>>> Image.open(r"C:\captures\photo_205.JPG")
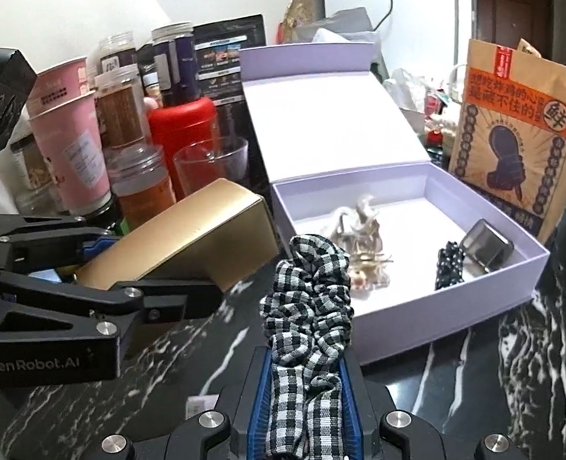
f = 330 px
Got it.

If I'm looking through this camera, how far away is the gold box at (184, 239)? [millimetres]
141
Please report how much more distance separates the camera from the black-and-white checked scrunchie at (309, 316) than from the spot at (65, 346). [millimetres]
39
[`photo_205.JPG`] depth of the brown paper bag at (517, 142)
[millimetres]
292
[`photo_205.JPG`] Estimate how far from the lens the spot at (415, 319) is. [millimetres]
217
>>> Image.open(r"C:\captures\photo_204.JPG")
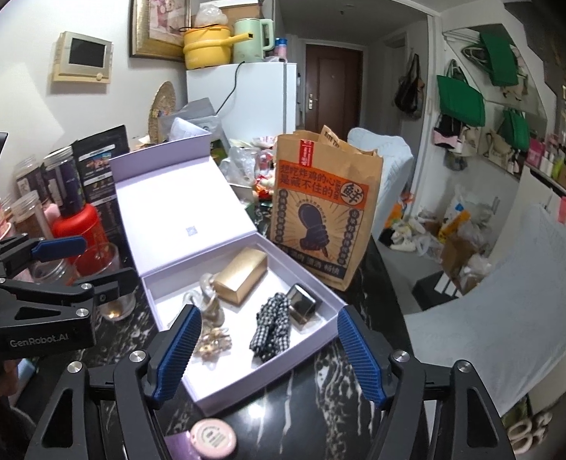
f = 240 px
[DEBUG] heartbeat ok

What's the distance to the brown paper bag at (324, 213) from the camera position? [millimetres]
345
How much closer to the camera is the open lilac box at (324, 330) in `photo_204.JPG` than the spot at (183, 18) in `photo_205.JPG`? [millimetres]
316
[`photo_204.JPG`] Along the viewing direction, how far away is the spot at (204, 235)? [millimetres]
387
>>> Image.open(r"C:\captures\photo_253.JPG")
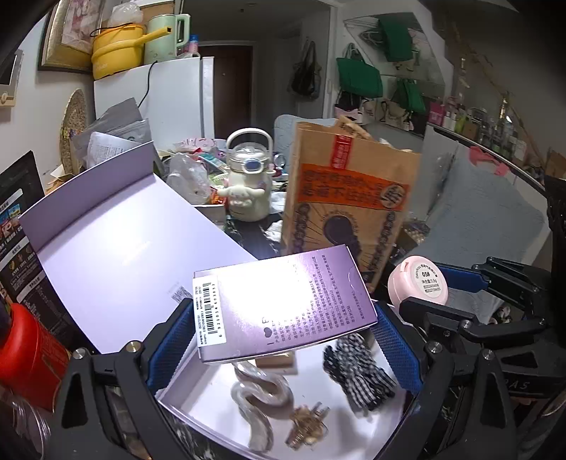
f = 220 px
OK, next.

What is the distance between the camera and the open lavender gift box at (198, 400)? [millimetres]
176
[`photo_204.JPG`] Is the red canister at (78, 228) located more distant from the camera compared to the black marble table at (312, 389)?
Yes.
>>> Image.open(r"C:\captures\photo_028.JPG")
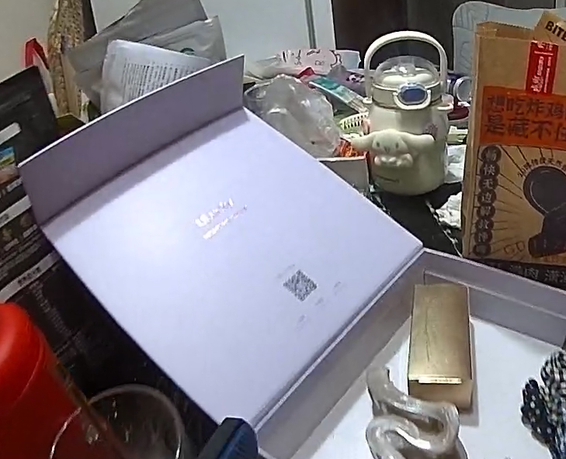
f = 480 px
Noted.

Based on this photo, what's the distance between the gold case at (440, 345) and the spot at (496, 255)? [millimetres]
98
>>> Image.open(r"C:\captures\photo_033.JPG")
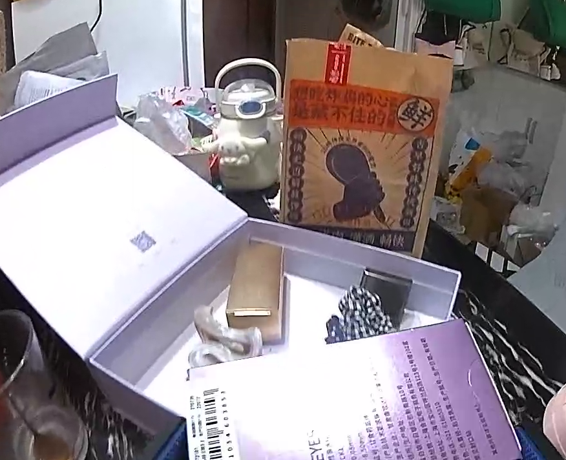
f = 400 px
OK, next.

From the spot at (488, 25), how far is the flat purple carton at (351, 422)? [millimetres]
2417
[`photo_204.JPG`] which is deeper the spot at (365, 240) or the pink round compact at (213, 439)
spot at (365, 240)
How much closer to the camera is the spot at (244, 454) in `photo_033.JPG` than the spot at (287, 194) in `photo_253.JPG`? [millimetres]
174
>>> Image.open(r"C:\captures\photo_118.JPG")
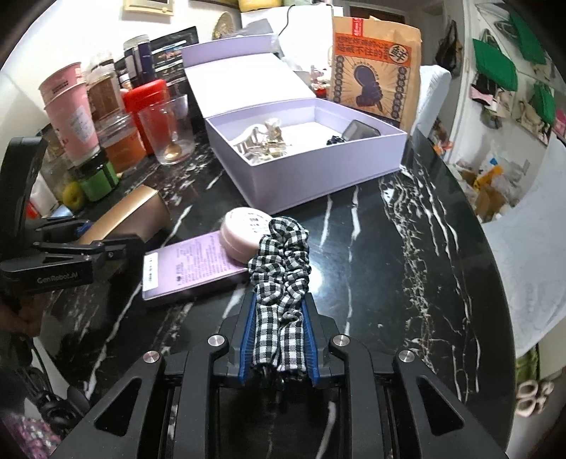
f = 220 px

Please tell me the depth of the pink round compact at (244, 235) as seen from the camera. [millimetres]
149
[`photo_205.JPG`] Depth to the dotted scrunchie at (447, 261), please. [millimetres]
284
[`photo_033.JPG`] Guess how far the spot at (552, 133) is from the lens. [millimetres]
1759
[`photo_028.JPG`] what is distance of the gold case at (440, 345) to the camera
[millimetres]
314
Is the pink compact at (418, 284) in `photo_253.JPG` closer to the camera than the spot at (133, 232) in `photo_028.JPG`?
Yes.
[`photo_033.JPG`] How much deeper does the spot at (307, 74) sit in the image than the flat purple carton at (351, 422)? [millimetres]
239
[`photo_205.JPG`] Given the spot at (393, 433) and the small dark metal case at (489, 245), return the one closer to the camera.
spot at (393, 433)
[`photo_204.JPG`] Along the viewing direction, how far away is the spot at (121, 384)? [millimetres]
51
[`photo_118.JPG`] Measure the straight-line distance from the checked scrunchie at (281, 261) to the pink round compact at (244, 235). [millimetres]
40
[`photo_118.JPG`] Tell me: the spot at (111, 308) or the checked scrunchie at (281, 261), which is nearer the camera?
checked scrunchie at (281, 261)
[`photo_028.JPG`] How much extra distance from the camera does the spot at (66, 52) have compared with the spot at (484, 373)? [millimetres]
236
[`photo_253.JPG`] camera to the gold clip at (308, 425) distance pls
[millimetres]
142
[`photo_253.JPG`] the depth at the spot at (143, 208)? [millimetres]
245
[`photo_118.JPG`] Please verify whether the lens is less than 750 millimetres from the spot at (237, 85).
Yes.
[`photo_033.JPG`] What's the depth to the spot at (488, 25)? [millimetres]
1838
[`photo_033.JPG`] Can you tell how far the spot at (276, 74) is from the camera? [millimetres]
546
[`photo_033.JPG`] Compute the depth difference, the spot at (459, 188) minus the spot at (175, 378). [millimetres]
1710
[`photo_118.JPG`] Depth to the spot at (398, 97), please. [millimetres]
253
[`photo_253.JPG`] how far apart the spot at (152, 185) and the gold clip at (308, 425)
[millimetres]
356
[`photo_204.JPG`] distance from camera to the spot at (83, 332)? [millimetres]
73
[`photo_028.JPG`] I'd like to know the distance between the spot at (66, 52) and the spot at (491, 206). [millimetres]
550
